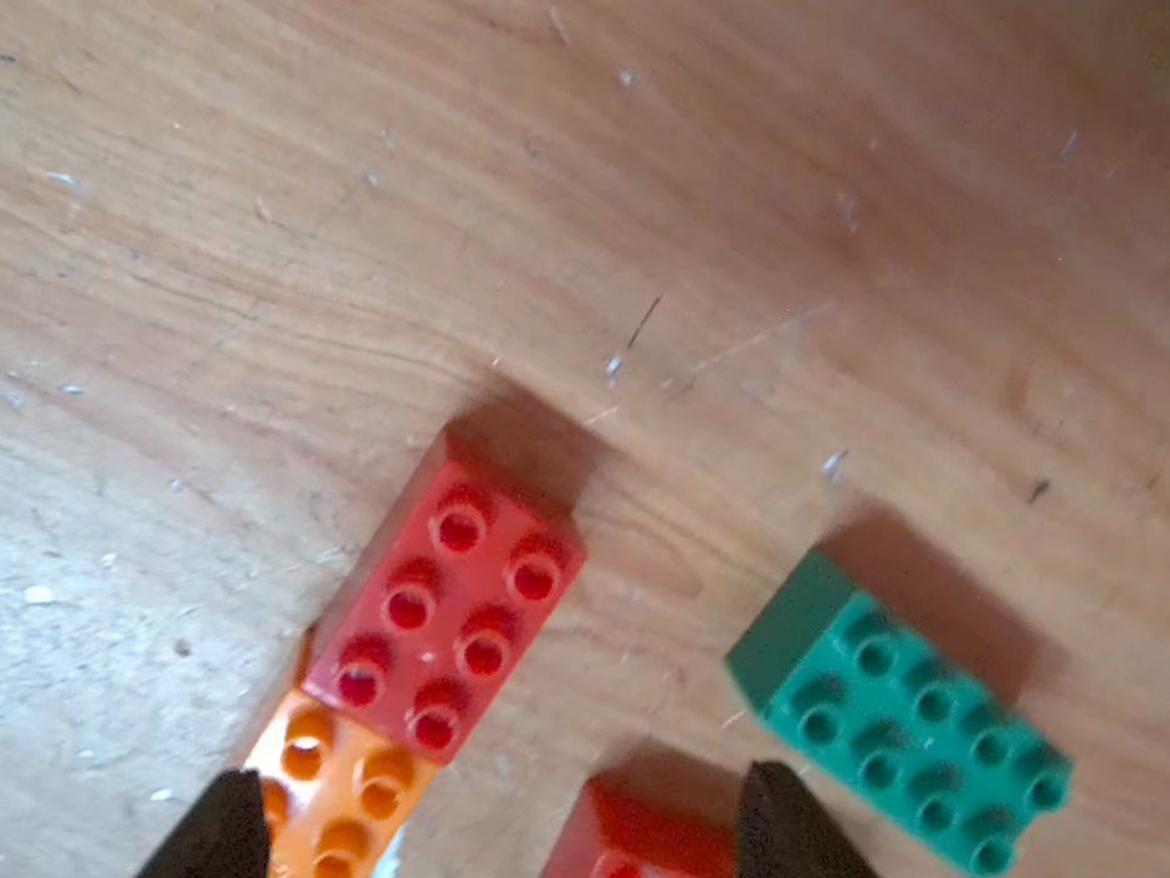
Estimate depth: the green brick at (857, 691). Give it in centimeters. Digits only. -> 16.4
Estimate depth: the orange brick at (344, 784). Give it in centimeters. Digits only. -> 15.7
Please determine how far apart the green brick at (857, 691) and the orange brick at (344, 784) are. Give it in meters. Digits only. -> 0.101
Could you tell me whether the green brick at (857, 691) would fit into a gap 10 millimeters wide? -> no
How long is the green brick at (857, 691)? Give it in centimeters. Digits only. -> 6.6
